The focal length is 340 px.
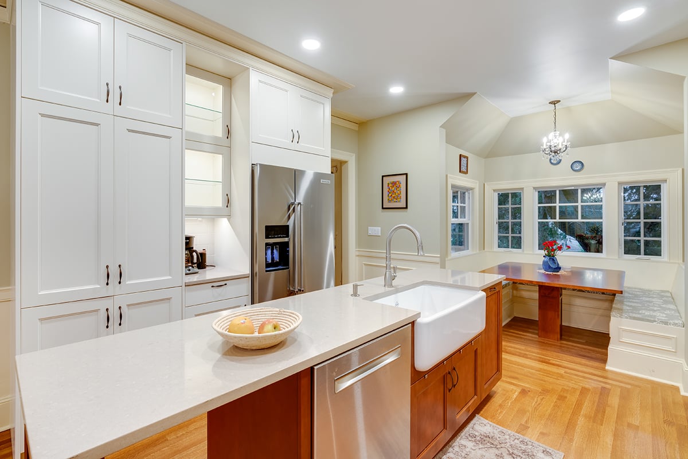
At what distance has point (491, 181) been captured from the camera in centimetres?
511

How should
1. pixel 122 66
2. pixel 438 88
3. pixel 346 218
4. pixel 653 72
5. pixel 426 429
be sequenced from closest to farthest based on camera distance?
pixel 426 429
pixel 122 66
pixel 653 72
pixel 438 88
pixel 346 218

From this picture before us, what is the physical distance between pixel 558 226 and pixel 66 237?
5.32m

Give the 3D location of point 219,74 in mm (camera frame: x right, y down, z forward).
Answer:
(-1032, -1279, 2803)

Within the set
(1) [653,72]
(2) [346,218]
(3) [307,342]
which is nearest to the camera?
(3) [307,342]

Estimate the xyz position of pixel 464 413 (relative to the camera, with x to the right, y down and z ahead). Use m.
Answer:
(0.71, 1.09, 2.01)

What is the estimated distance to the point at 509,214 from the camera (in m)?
5.07

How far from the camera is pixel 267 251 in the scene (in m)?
2.73

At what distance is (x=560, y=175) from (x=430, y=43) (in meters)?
3.07

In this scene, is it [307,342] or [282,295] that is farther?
[282,295]

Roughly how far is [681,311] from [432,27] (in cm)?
327

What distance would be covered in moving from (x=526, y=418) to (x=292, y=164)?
261 cm

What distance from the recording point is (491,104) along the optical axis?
3.94 meters

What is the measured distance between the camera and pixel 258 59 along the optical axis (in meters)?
2.73

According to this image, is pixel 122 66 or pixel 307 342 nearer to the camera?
pixel 307 342

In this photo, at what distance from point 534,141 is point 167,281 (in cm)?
465

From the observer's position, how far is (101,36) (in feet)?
6.44

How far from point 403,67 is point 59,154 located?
2.58m

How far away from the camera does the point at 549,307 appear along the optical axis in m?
3.76

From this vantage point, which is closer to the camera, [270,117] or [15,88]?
[15,88]

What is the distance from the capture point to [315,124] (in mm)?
3236

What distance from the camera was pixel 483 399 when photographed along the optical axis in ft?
8.09

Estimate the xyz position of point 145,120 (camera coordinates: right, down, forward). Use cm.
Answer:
(-125, -69, 213)
